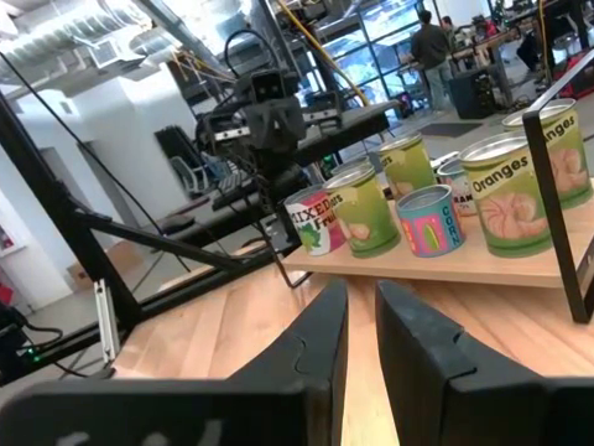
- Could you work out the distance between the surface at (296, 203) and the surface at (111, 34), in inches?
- 207.1 in
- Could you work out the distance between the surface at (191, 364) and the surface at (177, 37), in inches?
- 201.5 in
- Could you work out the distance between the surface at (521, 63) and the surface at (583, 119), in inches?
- 66.7 in
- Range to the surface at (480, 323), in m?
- 0.365 m
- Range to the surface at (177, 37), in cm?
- 489.7 cm
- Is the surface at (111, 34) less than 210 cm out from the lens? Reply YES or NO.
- NO
